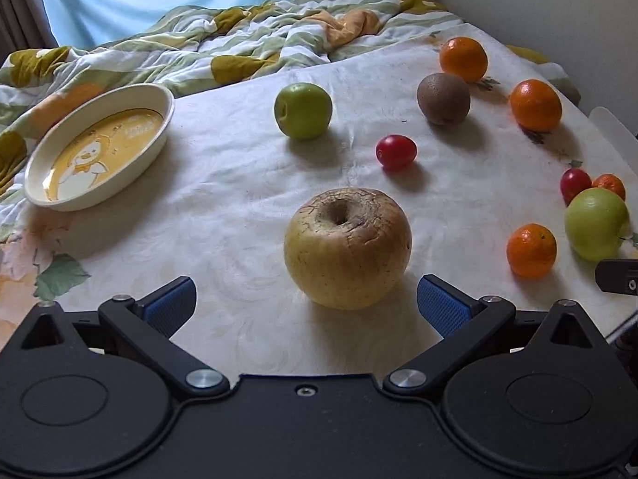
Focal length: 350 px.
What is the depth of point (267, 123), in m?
0.334
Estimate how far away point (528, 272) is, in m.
0.183
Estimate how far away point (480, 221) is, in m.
0.230
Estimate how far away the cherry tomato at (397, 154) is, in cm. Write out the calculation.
Physical size ≈ 2.8 cm
Edge pixels: (387, 135), (404, 166)
Size in the image = √((404 - 387)² + (166 - 135)²) = 35 px
Distance from the camera = focal length × physical size / size in the image = 350 × 2.8 / 35 = 28.0 cm
